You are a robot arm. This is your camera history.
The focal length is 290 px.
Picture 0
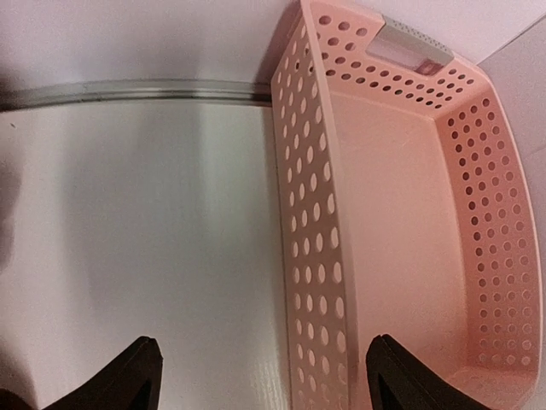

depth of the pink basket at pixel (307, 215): 14.6 centimetres
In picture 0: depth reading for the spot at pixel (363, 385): 17.7 centimetres
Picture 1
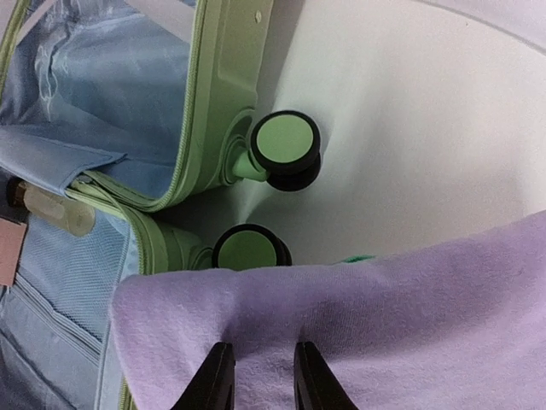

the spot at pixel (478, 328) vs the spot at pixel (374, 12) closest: The spot at pixel (478, 328)
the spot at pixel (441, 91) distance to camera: 25.0 centimetres
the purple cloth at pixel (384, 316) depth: 9.9 centimetres
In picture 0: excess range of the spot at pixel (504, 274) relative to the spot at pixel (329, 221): 7.4 centimetres
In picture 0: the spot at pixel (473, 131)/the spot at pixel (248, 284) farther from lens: The spot at pixel (473, 131)
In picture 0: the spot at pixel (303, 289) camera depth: 14.7 centimetres
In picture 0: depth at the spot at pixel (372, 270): 20.8 centimetres
